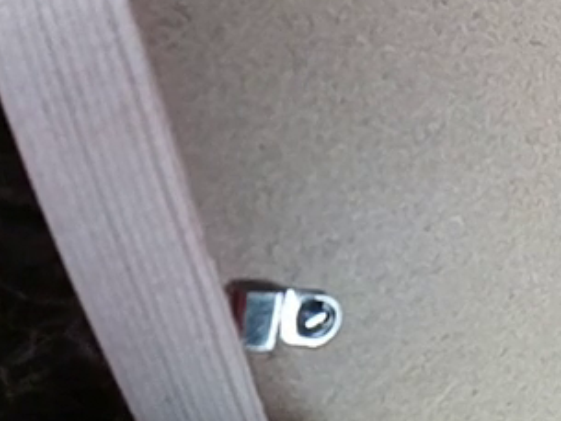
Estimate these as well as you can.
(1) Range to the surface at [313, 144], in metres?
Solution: Its depth is about 0.085 metres.
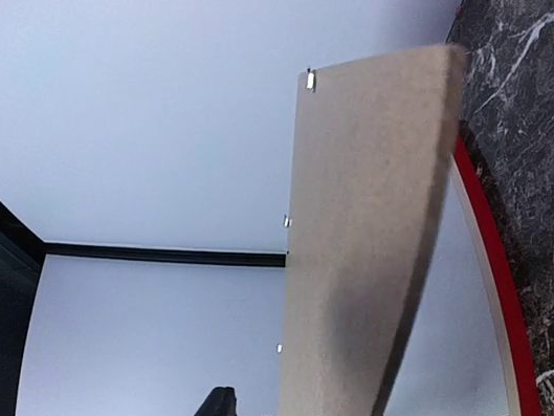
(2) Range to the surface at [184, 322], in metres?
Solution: Its depth is about 0.922 metres.
